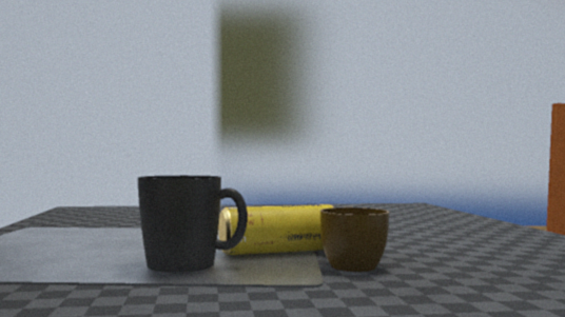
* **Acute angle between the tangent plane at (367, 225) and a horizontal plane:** 88°
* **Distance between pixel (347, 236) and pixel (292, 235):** 0.09 meters
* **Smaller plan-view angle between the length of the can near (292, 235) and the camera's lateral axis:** 18°
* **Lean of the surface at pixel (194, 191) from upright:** 2°
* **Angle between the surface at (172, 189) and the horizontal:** 89°
